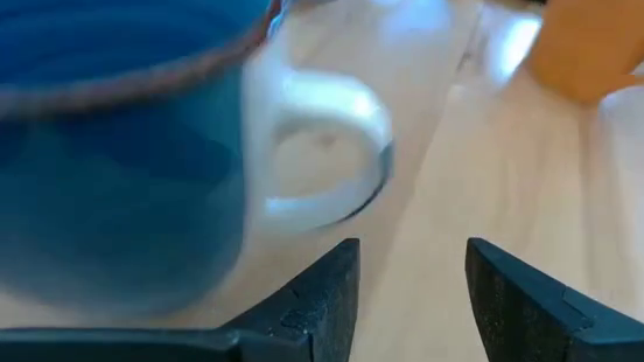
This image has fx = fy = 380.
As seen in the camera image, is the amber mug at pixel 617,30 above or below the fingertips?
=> Above
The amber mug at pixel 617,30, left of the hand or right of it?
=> Right
